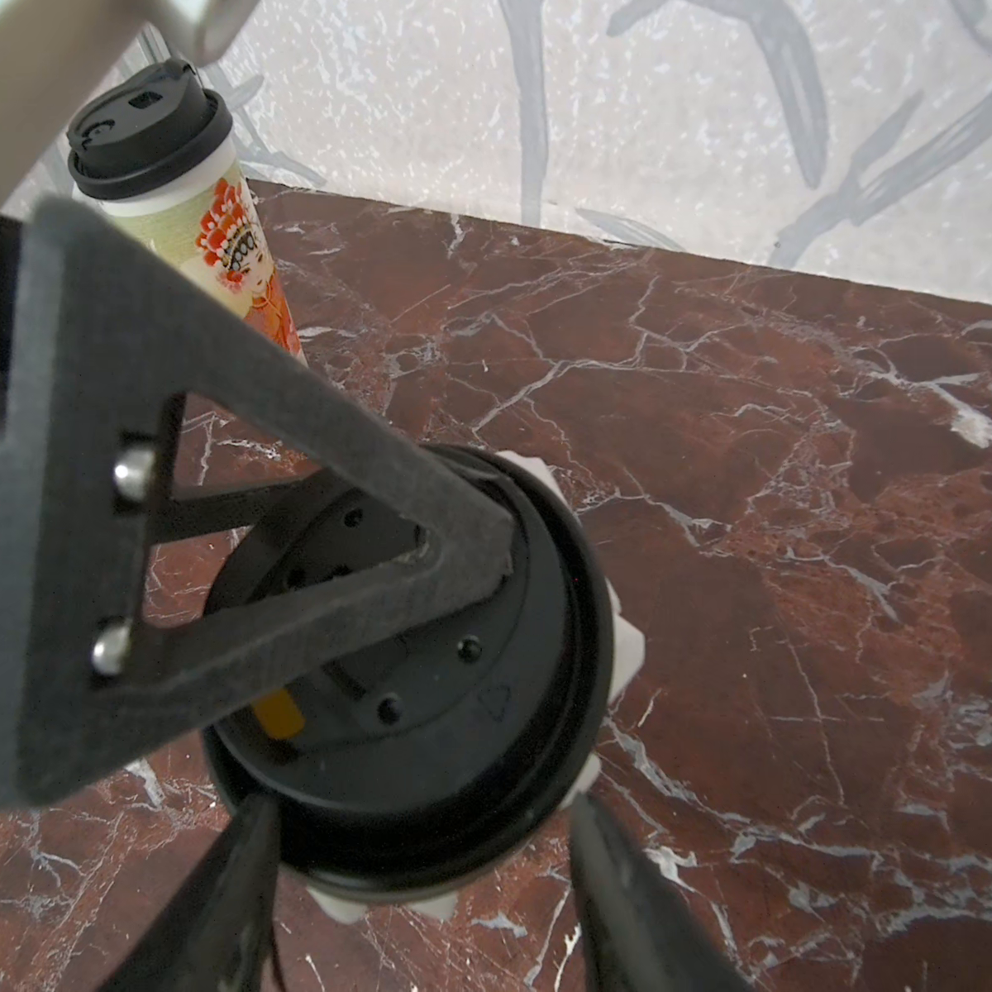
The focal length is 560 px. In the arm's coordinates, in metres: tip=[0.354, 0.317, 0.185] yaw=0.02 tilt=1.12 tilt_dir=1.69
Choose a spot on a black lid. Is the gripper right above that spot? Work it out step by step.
Black lid: pixel (155, 126)
Spot straight below the gripper: (506, 898)
Offset right in the picture ≈ -0.133 m
Offset up in the picture ≈ 0.288 m
Picture right, in the arm's axes = (cos(yaw), sin(yaw)) = (cos(0.02), sin(0.02)) = (1.000, 0.020)
Picture up, in the arm's axes = (-sin(yaw), cos(yaw)) = (-0.020, 1.000)
Move = offset right × picture right + offset up × picture up = -0.133 × (1.000, 0.020) + 0.288 × (-0.020, 1.000) = (-0.139, 0.285) m
Goal = tip + move = (0.354, 0.317) + (-0.139, 0.285) = (0.215, 0.602) m
Distance to move = √((-0.139)² + 0.285²) = 0.317 m
Lined up (within 0.02 m)? 0.317 ≥ 0.02, so no
